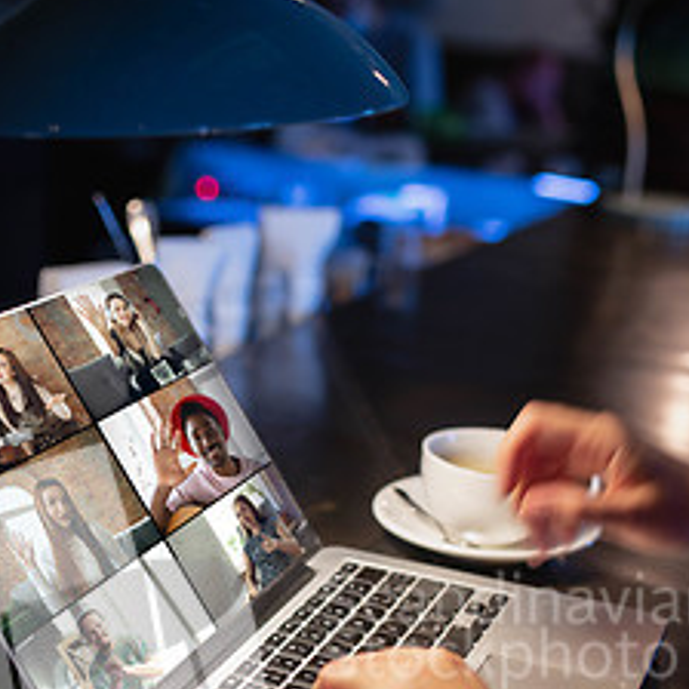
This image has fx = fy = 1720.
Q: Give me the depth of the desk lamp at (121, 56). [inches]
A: Maybe 34.7 in.
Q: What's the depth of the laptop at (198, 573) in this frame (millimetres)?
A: The camera is 905 mm from the laptop at (198, 573).
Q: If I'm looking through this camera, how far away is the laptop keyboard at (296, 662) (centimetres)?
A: 87.4 cm or so.
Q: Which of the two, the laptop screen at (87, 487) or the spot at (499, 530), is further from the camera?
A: The spot at (499, 530), by depth.
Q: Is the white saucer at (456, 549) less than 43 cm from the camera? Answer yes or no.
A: no
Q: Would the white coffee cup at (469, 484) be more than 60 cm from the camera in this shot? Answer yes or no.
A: yes
